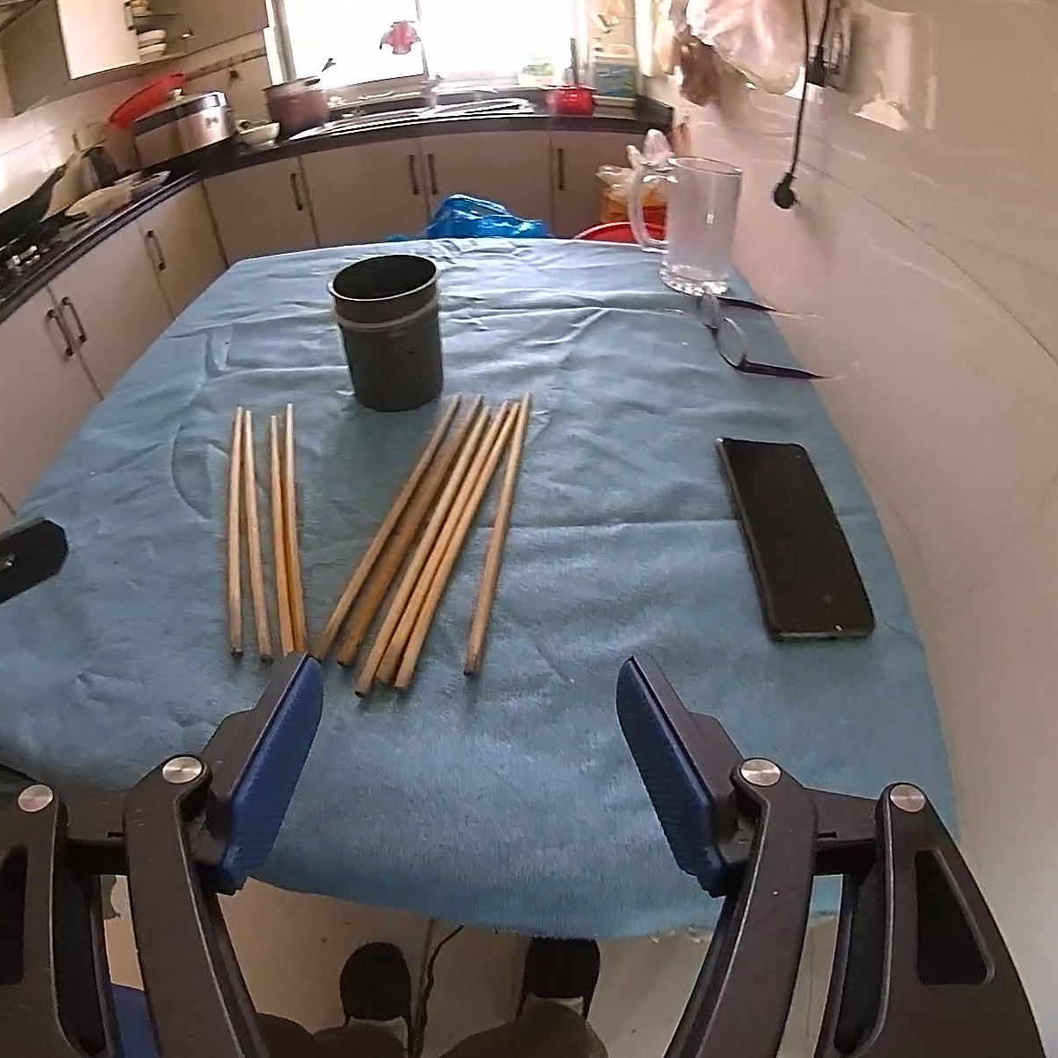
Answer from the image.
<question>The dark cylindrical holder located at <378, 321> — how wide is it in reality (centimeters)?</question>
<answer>Approximately 7.1 cm.</answer>
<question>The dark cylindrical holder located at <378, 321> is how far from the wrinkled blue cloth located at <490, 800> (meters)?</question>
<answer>They're about 0.300 m apart.</answer>
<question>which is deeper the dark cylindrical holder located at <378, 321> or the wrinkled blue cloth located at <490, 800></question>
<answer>The more distant is the dark cylindrical holder.</answer>
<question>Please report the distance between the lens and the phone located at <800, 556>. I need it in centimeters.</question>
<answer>Somewhere near 28.5 cm.</answer>
